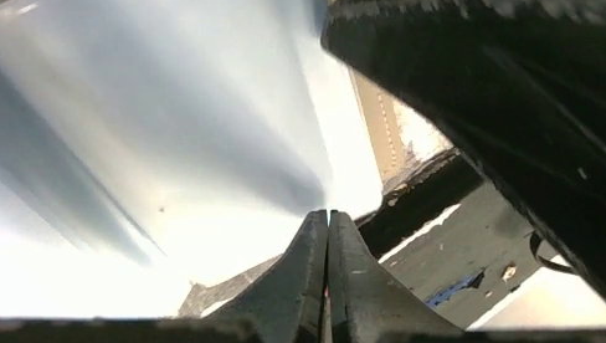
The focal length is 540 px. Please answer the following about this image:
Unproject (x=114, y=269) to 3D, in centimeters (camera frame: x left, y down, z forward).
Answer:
(4.9, 2.5, 14.4)

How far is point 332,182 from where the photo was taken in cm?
17.4

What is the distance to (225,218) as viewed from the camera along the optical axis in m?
0.156

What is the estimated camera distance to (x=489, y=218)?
0.250 meters

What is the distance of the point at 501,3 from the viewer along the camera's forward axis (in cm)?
7.4

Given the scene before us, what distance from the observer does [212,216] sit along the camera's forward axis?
153 mm

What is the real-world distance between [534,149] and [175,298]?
0.114 meters

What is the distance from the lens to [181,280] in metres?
0.163

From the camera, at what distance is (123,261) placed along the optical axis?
144mm

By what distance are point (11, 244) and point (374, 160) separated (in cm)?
10.9

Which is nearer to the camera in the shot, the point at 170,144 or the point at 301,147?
the point at 170,144

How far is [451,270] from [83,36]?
0.203m

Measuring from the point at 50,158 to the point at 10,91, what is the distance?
1.7 centimetres

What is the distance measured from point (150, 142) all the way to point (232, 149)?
2.2 centimetres

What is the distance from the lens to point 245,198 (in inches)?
6.13

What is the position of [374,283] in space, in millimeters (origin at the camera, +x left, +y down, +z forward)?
(-13, 19, 93)

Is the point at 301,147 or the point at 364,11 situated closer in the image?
the point at 364,11

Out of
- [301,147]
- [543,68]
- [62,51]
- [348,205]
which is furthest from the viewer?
[348,205]

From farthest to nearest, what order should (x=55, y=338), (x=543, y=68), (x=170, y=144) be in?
(x=170, y=144)
(x=543, y=68)
(x=55, y=338)

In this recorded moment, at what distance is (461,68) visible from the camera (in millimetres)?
91

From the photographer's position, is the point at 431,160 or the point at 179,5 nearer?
the point at 179,5

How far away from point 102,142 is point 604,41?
10.2cm

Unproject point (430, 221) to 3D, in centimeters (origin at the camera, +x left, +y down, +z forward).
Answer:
(-5.4, 2.1, 22.5)
